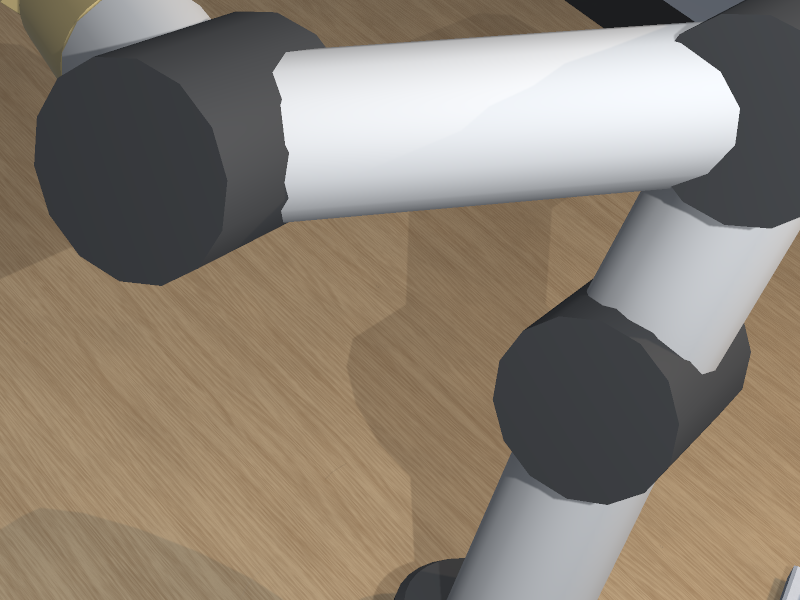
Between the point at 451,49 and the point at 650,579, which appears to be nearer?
the point at 451,49

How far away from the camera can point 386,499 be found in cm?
106.0

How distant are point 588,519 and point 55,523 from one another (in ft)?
0.90

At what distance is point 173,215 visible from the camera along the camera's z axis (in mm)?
691

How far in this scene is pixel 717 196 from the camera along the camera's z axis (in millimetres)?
762

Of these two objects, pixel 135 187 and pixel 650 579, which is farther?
pixel 650 579

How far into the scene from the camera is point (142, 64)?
0.68 metres

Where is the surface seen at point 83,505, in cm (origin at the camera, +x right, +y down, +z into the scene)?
(-16.3, 10.6, 97.0)

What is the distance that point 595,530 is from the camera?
866 millimetres

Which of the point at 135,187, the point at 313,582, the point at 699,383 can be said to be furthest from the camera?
the point at 313,582

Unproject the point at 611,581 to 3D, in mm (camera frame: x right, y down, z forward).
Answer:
(120, 159, 1064)

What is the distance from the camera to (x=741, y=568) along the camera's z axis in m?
1.12

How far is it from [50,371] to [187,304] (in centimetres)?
13.0

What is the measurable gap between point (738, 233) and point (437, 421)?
15.56 inches

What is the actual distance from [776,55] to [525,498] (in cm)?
24.9

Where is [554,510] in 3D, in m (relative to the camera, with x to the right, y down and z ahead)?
(0.071, 0.097, 0.863)

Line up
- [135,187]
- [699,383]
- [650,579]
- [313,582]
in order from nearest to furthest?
[135,187], [699,383], [313,582], [650,579]

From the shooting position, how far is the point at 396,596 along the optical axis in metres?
0.94

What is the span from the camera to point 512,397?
83.8 cm

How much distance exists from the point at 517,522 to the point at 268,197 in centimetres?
24.5

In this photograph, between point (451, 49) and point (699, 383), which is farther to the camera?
point (699, 383)

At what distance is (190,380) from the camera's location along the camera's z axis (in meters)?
1.10

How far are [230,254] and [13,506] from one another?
32.5 centimetres
